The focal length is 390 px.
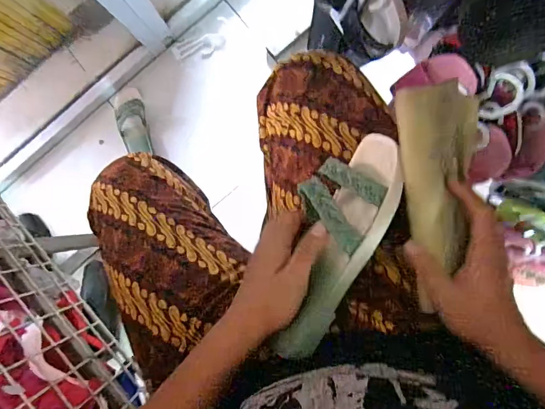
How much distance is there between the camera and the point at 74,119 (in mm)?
1020

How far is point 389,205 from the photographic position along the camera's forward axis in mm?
333

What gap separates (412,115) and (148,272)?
0.336 meters

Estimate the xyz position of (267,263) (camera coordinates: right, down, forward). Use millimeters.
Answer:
(-5, 54, 353)

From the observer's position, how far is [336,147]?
1.421 feet

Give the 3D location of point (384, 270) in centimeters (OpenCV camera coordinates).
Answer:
(10.8, 6.4, 37.3)

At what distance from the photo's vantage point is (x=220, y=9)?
3.199 ft

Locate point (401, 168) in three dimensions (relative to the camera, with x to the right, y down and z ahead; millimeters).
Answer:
(113, -32, 335)

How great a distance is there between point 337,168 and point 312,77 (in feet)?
0.541

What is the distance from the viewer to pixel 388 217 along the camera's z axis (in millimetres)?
333

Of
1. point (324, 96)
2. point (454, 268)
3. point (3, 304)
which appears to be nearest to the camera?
point (454, 268)

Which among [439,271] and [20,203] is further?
[20,203]

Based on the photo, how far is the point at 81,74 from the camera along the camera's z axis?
1034 mm

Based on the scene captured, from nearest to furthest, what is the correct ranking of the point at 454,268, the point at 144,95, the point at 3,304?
the point at 454,268, the point at 3,304, the point at 144,95

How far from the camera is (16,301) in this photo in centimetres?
62.6

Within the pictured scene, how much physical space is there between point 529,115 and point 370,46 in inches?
9.01

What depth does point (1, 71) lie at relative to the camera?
40.28 inches

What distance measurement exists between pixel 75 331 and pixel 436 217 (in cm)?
64.8

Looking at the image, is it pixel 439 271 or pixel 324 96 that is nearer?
pixel 439 271

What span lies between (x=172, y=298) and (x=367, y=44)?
0.440m

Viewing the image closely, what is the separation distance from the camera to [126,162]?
0.555 meters

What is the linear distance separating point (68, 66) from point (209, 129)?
0.408 meters
